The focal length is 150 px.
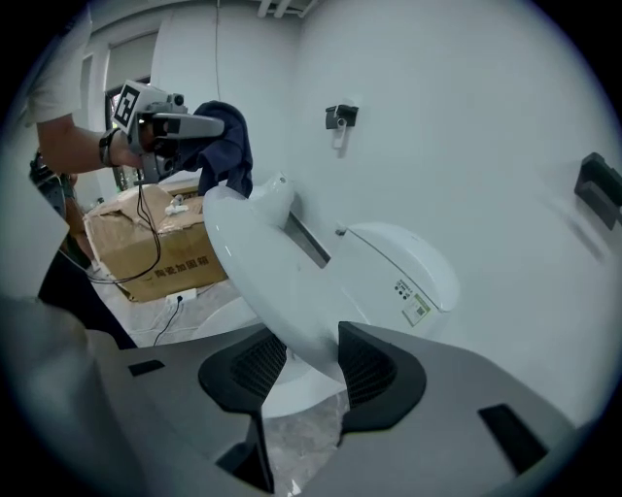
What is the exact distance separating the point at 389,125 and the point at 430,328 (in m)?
0.768

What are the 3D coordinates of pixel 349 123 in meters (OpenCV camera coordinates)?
(0.195, -0.696, 0.648)

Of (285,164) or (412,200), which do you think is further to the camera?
(285,164)

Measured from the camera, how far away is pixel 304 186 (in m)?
1.299

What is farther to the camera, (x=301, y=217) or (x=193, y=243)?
(x=301, y=217)

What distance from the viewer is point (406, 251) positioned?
0.320 m

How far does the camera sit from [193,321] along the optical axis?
620 mm

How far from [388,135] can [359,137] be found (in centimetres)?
18.8

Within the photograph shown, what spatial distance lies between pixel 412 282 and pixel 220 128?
449mm

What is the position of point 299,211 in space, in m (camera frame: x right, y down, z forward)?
(-0.145, -0.408, 1.495)

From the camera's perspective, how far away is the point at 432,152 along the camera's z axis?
1.260ft

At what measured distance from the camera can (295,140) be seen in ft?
4.083

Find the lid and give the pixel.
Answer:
(273, 261)

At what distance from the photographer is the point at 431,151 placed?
0.388 meters

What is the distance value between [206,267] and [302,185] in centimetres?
105.7

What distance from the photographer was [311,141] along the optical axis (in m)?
1.035

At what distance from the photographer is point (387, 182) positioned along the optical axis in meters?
0.594

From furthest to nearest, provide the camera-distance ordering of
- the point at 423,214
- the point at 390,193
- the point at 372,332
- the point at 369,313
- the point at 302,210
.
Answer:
the point at 302,210, the point at 390,193, the point at 423,214, the point at 369,313, the point at 372,332
